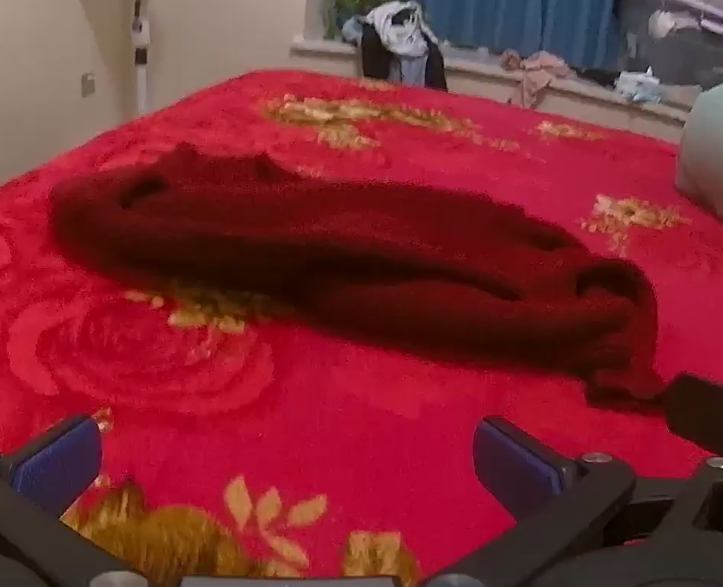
[INFO] depth at the spot at pixel (493, 165): 108 centimetres
[INFO] depth at the spot at pixel (571, 36): 249 centimetres
[INFO] depth at the spot at pixel (39, 238): 60 centimetres
[INFO] depth at the spot at pixel (316, 552): 30 centimetres
[INFO] depth at the spot at pixel (281, 146): 106 centimetres
[INFO] depth at the spot at pixel (393, 543): 32 centimetres
[INFO] the spot at pixel (493, 165) → the spot at pixel (316, 552) length: 91 centimetres
[INFO] depth to the spot at pixel (371, 231): 53 centimetres
